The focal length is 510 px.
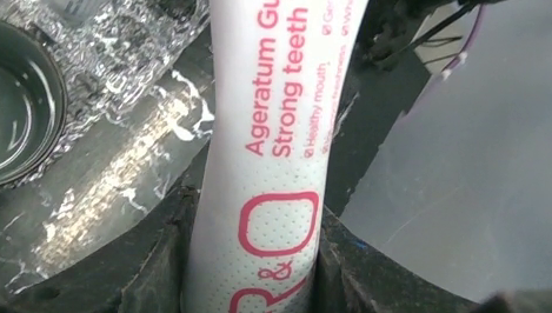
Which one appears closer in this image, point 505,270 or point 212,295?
point 212,295

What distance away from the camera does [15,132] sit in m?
0.326

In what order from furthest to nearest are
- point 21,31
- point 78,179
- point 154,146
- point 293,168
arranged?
point 154,146 → point 78,179 → point 21,31 → point 293,168

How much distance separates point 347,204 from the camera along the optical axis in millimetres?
491

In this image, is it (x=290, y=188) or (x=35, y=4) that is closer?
(x=290, y=188)

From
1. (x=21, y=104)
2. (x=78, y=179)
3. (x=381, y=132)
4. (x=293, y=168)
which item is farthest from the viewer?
(x=381, y=132)

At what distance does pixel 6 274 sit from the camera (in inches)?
12.96

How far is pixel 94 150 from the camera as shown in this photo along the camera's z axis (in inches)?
14.35

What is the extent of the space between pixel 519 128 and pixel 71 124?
54.0 centimetres

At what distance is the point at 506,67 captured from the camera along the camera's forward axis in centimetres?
64.4

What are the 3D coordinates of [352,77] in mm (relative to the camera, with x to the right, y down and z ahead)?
(75, -79, 504)

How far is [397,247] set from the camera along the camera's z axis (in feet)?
1.716

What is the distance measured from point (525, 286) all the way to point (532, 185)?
126mm

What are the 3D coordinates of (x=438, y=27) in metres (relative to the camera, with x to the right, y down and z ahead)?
(0.173, -0.138, 0.543)

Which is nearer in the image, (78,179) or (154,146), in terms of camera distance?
(78,179)

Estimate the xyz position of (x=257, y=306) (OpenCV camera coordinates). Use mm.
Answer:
(-4, 29, 99)

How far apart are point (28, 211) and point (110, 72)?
0.122 metres

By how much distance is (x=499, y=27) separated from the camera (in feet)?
2.103

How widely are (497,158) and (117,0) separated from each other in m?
0.497

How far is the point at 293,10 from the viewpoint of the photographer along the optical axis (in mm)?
73

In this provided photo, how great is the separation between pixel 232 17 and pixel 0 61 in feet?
0.929

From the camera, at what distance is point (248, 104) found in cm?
7.9
